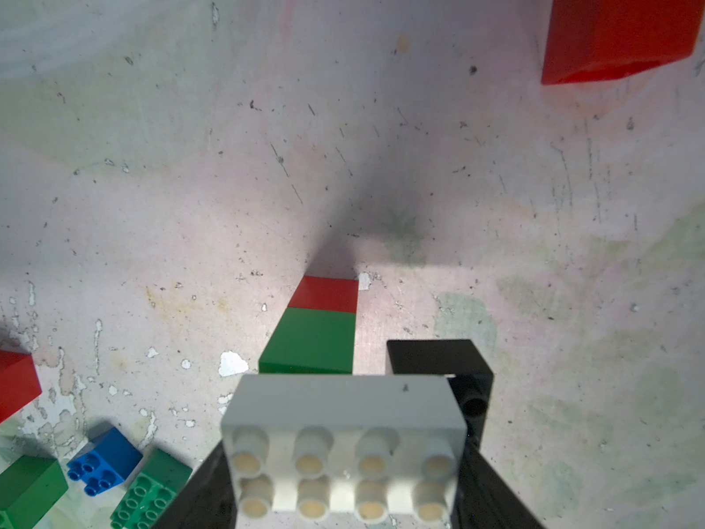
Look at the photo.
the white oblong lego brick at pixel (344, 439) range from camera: 67 mm
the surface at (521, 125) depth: 145 mm
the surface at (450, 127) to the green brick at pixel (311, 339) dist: 112 mm
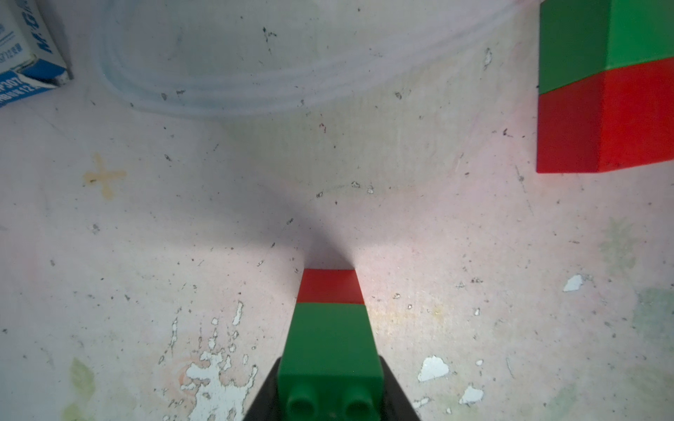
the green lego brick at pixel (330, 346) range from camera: 78 mm
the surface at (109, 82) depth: 121 mm
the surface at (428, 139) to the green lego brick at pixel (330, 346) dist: 108 mm
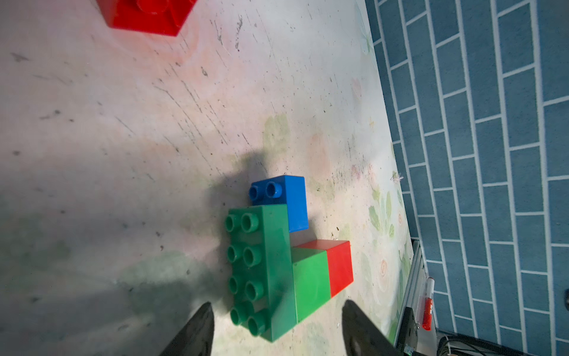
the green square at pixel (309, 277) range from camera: 116 mm
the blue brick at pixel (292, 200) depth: 117 mm
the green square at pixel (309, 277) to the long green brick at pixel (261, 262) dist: 35 mm
